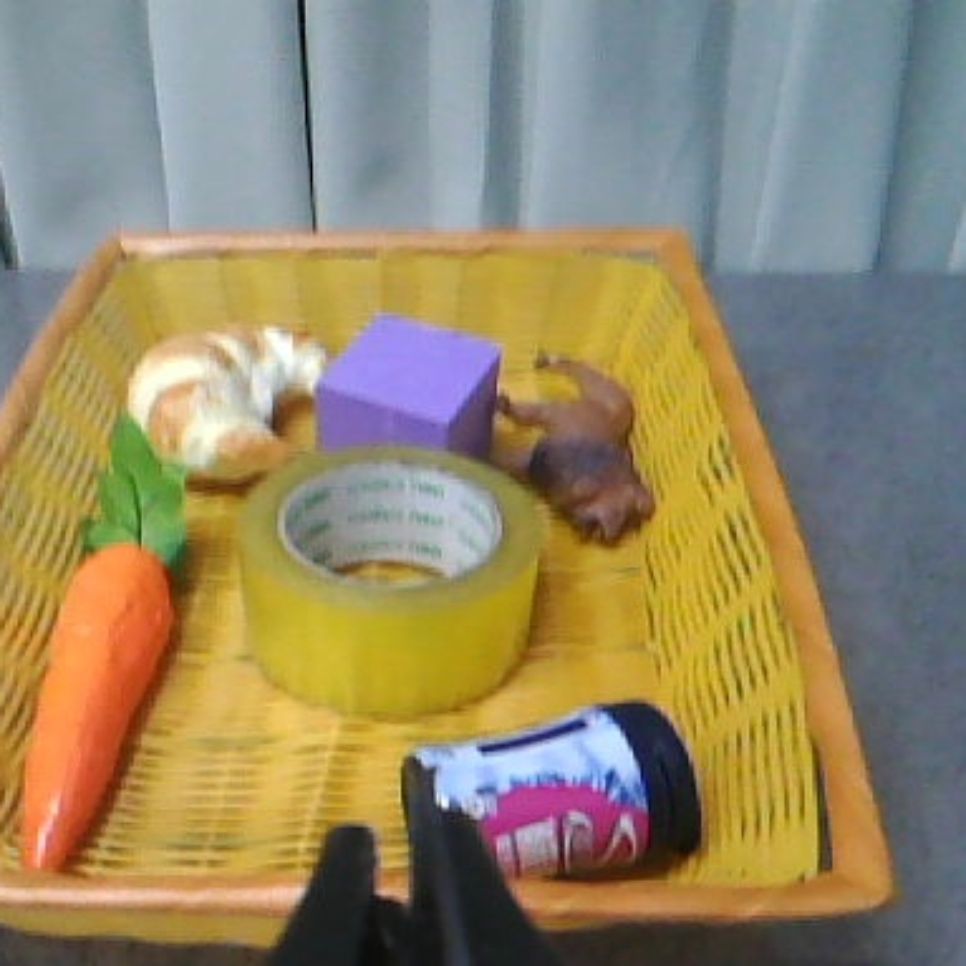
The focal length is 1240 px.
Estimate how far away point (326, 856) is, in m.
0.105
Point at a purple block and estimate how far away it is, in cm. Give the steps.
Position in the image: (414, 384)
Edges: (322, 379), (496, 391)
Size in the image = sqrt((496 - 322)^2 + (391 - 379)^2) = 174 px
Real size: about 7.3 cm
Depth = focal length * real size / size in the image = 1240 * 7.3 / 174 = 52.0 cm
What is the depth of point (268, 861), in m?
0.389
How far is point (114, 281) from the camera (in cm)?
58.6
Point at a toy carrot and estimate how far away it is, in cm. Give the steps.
Position in the image: (117, 619)
Edges: (54, 635), (157, 667)
Size in the image = sqrt((157 - 54)^2 + (667 - 635)^2) = 108 px
Real size: about 3.7 cm
Depth = focal length * real size / size in the image = 1240 * 3.7 / 108 = 42.5 cm
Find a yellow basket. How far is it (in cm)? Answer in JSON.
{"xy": [699, 619], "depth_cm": 44.1}
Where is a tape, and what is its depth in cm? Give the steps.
Position in the image: (384, 644)
Edges: (243, 582), (533, 582)
Size in the image = 533 - 243 = 290 px
Real size: about 10.1 cm
Depth = focal length * real size / size in the image = 1240 * 10.1 / 290 = 43.2 cm
